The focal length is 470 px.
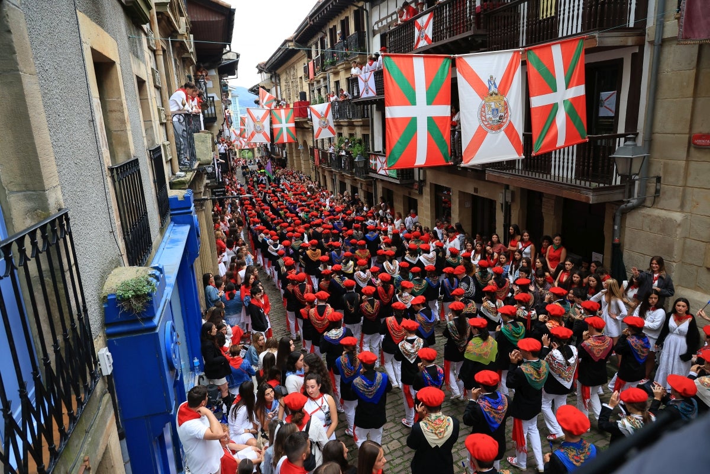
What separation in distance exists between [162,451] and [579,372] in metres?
5.58

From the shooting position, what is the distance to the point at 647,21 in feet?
29.2

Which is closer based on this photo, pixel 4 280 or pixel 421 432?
pixel 4 280

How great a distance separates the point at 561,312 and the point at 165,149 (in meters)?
7.86

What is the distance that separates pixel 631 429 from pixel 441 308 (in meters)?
6.45

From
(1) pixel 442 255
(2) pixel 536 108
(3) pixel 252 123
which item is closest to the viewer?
(2) pixel 536 108

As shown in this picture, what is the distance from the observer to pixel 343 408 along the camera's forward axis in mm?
7547

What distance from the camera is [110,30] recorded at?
549 centimetres

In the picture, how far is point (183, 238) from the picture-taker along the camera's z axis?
747cm

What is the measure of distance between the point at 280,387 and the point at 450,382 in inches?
122

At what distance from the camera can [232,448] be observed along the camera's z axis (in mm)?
5230

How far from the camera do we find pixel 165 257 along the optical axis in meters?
6.35

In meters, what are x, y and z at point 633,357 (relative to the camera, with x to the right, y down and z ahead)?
(3.86, 1.67, 6.50)

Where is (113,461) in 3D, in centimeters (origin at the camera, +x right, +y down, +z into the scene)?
(-191, 178, 372)

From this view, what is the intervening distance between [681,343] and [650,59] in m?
5.49

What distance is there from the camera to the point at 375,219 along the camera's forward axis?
60.8 ft

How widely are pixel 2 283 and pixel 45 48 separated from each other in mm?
1656

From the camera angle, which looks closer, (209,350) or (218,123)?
(209,350)

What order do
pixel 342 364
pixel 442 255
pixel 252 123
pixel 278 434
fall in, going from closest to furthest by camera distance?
pixel 278 434 < pixel 342 364 < pixel 442 255 < pixel 252 123

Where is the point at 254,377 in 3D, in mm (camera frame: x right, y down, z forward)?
(-1697, 2364, 7898)

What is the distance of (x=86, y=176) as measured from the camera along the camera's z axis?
3889mm

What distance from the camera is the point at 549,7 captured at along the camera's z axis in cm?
1065

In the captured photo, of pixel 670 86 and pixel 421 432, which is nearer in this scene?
pixel 421 432
